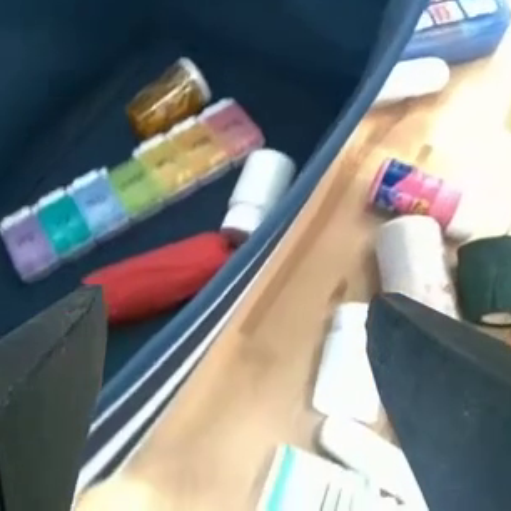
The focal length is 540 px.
If the image is turned a quarter turn clockwise, does the small white bottle near (258,187) end up lower or higher than the red tube? lower
To slide the red tube away from the small white bottle near (258,187), which way do I push it, right or left, from the camera's view? left
Seen through the back of a slide of this image, which side holds the amber vial, right or left? right
